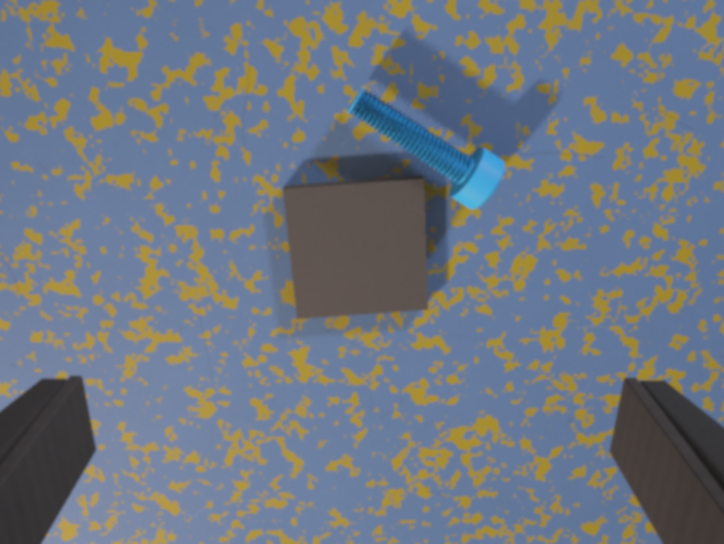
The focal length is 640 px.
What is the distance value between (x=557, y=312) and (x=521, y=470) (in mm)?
86

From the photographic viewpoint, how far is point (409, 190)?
26.2cm

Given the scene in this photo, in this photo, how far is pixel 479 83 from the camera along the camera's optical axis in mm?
257

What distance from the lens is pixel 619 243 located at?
0.28 metres

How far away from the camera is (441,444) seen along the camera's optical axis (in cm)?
31.2

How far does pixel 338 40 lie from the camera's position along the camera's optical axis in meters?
0.25

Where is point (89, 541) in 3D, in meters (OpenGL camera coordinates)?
(-0.142, -0.140, -0.325)

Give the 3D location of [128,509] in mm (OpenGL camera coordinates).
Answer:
(-119, -121, -319)

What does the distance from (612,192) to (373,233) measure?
0.10m

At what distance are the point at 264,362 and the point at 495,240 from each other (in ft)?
0.39

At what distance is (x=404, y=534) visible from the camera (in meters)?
0.33

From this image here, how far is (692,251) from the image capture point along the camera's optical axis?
0.28 meters

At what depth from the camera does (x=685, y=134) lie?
26.6 centimetres

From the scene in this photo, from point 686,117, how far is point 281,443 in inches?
9.07
